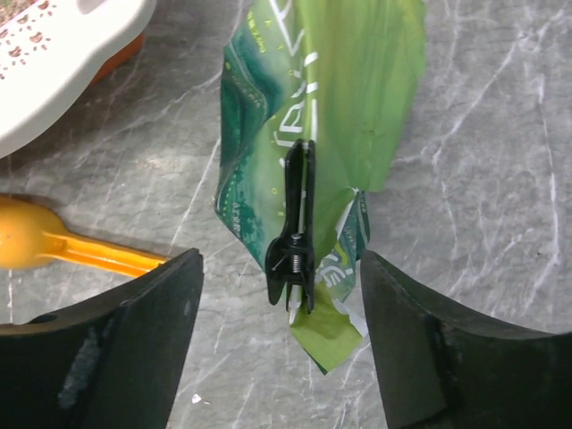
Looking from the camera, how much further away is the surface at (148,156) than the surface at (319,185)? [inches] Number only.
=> 6.6
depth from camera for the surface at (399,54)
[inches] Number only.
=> 8.5
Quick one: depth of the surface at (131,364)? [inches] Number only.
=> 3.3
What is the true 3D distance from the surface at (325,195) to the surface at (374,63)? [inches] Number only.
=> 3.6
